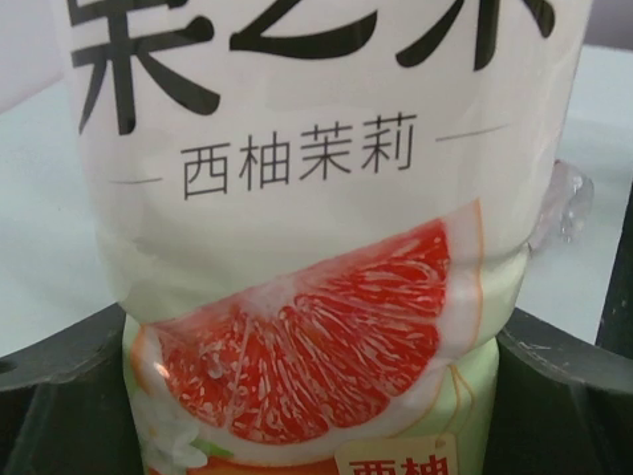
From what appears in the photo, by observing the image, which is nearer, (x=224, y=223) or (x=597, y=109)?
(x=224, y=223)

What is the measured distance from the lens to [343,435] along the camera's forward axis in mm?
79

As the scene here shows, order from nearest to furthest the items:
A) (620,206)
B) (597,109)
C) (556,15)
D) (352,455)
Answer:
1. (556,15)
2. (352,455)
3. (620,206)
4. (597,109)

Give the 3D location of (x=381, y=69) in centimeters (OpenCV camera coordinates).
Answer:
(0.8, -2.0, 6.0)

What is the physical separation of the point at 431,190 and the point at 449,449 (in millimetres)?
42

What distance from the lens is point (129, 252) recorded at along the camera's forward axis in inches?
2.92

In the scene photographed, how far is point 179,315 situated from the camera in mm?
77

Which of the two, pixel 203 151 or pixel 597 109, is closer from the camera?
pixel 203 151

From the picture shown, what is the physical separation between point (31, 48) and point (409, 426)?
758 mm

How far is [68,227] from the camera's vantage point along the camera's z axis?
0.473m

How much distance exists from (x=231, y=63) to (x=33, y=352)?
60 mm

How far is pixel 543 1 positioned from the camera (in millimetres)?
58

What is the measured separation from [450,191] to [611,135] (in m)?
0.523

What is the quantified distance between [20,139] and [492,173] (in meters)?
0.647

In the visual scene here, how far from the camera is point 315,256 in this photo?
6.9 cm

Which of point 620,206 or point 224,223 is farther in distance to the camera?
point 620,206

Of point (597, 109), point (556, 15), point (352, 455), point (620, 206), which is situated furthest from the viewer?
point (597, 109)

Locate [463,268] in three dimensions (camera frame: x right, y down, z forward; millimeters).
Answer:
(20, 4, 70)

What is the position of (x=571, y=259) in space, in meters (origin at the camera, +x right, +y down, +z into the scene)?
(0.195, 0.017, 0.393)

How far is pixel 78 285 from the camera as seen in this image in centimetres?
42.0

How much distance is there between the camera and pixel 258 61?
60 millimetres

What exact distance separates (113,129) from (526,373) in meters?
0.065

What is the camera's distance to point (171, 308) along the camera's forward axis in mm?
77
